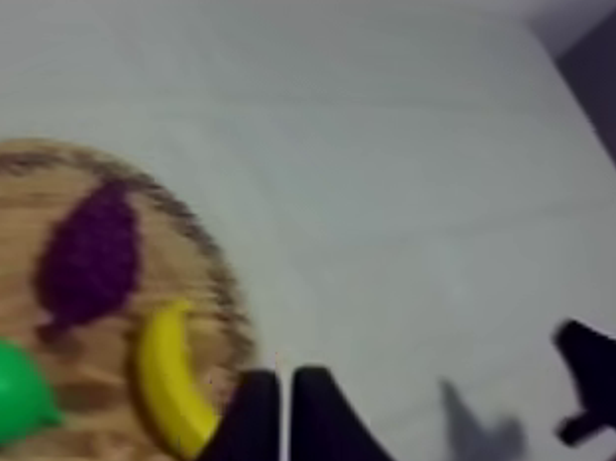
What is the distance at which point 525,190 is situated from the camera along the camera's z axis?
1.099 metres

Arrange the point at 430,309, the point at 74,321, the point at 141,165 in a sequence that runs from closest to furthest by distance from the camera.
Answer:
the point at 74,321 < the point at 141,165 < the point at 430,309

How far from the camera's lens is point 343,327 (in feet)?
2.442

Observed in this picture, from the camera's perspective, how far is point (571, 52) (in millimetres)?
1723

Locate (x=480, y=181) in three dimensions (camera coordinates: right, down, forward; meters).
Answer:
(0.237, -0.069, 1.039)

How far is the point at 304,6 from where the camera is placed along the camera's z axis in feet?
3.350

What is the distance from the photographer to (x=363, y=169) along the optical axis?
0.902m

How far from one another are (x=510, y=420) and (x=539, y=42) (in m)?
1.053

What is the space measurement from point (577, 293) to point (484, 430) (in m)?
0.343

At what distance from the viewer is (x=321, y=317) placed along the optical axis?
0.734 metres

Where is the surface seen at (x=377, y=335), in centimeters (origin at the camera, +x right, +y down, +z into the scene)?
(7.0, 10.5, 76.3)

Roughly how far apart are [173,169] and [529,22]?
1.018 meters

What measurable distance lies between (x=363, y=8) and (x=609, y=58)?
84.5 centimetres

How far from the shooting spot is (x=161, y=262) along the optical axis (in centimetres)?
64.9

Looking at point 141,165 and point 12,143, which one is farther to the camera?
point 141,165

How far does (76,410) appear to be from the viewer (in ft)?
1.767

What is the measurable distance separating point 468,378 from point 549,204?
42.6 cm

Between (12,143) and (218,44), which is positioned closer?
(12,143)

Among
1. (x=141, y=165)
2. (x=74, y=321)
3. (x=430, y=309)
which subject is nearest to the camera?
(x=74, y=321)

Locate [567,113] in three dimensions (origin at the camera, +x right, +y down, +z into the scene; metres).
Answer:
(0.488, -0.221, 1.373)

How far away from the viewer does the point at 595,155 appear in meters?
1.342

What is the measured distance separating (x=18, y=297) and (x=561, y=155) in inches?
37.91

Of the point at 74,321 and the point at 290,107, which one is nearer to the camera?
the point at 74,321
